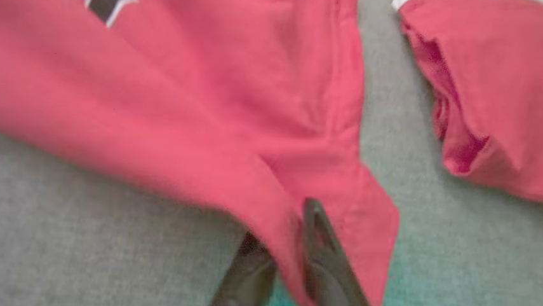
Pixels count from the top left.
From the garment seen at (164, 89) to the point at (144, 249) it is 6.2 cm.
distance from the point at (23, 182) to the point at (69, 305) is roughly 4.6 cm
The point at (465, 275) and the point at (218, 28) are 14.9 cm apart.
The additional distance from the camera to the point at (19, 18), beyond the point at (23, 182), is 2.7 cm.
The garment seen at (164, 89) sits 12.8 cm from the camera.
